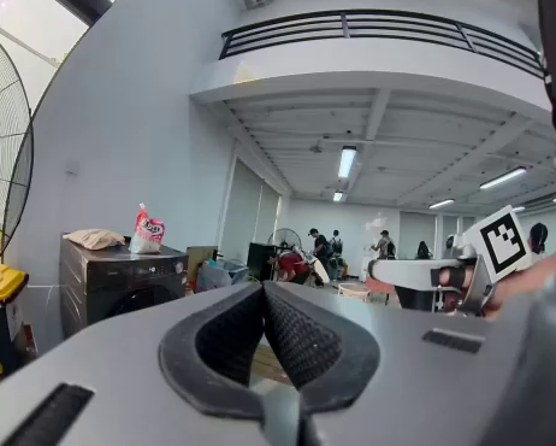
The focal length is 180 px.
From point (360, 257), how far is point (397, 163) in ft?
11.00

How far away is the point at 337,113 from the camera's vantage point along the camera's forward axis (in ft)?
6.54

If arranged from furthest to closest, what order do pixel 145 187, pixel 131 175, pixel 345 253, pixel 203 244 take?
pixel 345 253 → pixel 203 244 → pixel 145 187 → pixel 131 175

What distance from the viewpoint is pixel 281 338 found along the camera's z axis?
0.315ft

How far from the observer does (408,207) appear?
5.39m

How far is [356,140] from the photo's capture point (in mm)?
2261

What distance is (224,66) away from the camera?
4.671 ft

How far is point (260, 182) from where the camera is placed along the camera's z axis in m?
4.21

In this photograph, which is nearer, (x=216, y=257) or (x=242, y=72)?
(x=242, y=72)

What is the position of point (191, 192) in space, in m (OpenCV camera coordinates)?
(-0.998, -0.342, 1.930)

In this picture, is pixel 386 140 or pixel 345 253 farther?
pixel 345 253

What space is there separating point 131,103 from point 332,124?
2.38 metres

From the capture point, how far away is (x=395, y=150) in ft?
8.59

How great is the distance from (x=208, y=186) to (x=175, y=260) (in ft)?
4.98

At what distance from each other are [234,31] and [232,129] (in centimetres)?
144.5

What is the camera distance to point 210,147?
209.1 centimetres

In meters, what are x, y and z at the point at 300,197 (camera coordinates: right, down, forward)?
(0.750, -0.857, 5.968)

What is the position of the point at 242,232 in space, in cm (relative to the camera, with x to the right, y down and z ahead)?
(-72.6, 19.3, 367.3)

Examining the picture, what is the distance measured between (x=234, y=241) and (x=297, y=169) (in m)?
2.28

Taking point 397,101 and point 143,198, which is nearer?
point 143,198

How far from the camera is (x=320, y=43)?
1140 mm

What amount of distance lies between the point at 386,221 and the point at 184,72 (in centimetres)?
630.1

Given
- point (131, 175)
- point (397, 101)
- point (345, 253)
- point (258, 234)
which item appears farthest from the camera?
point (345, 253)
